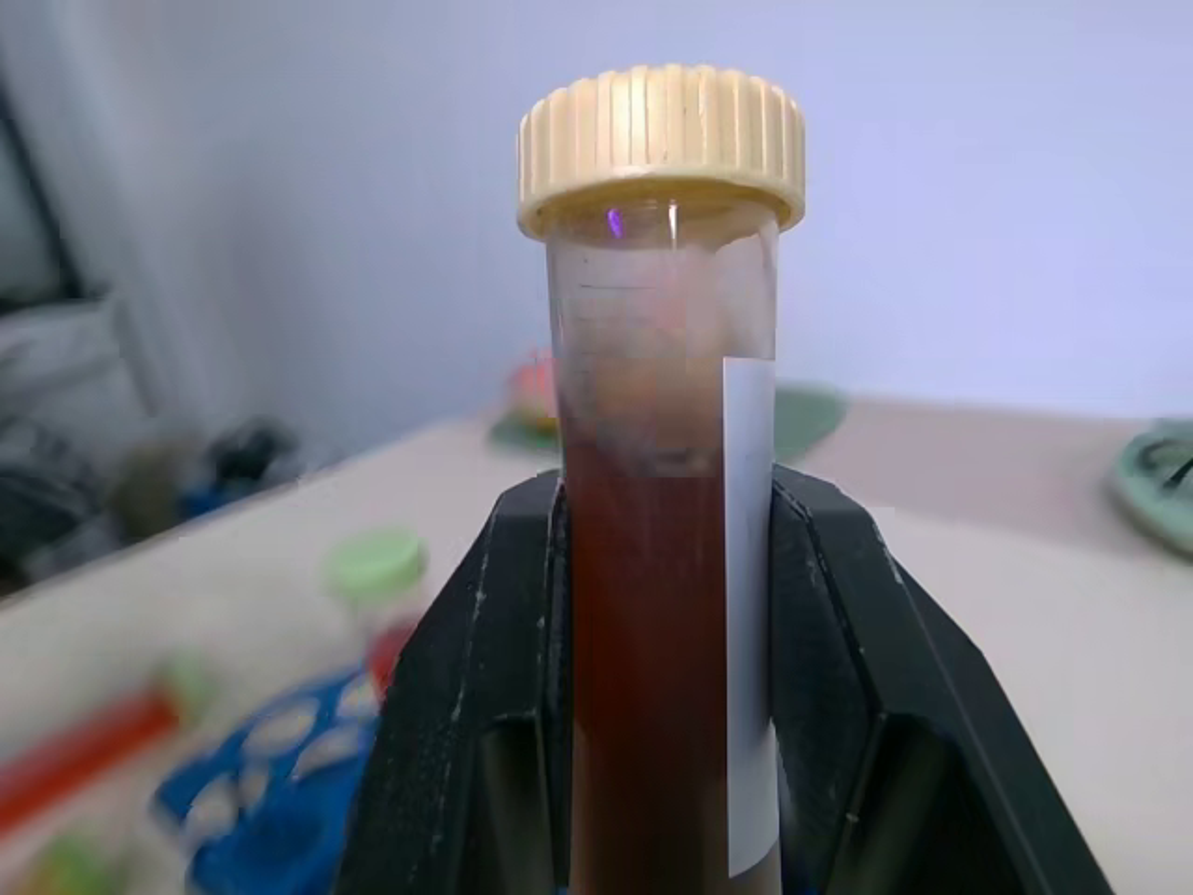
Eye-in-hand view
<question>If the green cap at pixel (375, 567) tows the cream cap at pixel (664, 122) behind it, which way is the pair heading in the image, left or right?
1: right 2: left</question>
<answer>2</answer>
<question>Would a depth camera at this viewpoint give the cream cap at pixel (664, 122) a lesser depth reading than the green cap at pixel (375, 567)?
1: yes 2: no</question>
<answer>1</answer>
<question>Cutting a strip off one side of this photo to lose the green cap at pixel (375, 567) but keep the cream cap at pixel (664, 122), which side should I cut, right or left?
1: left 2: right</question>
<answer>1</answer>
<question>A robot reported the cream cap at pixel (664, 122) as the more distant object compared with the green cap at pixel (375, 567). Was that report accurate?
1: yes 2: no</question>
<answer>2</answer>
